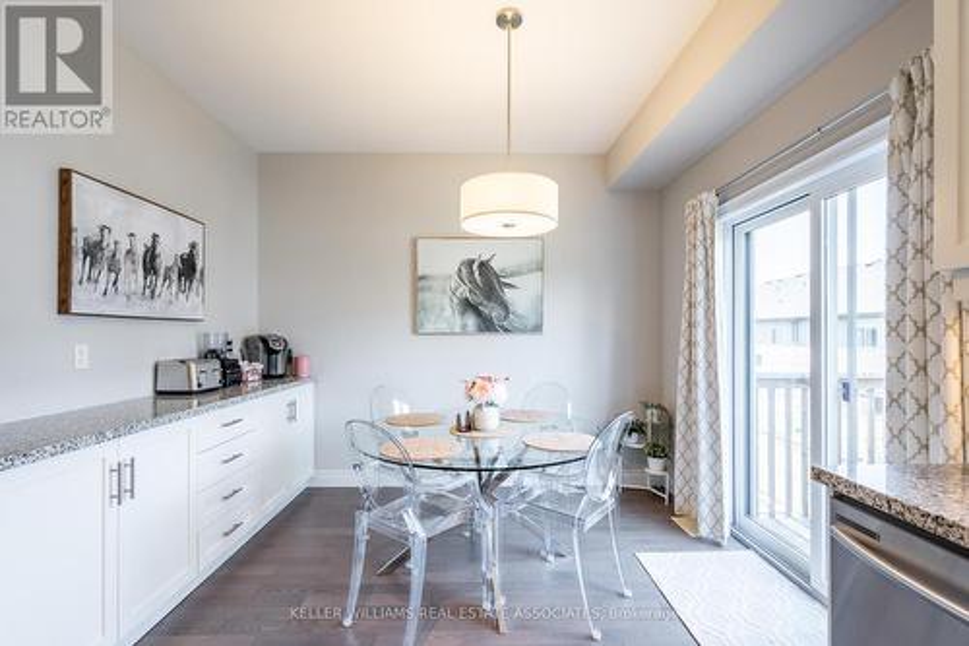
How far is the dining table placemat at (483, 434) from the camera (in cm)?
244.3
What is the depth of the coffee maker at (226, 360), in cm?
310.4
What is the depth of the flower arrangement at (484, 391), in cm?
243.0
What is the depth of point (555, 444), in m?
2.371
